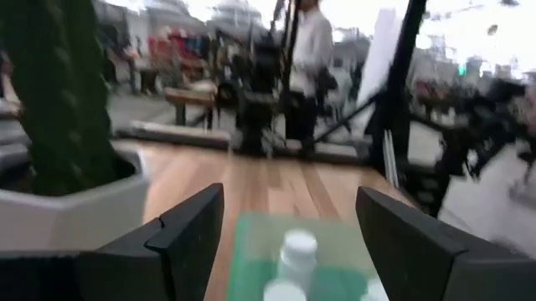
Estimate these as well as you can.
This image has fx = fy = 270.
Relative to my fingers, the white hexagonal pot @ 73,221 is on my left.
Looking down the gripper's axis, the fingertips are behind the white hexagonal pot @ 73,221 by 7.6 cm.
The hand-frame displacement from the fingertips to the white bottle @ 296,264 is 1.7 cm right, 15.0 cm down and 12.9 cm forward.
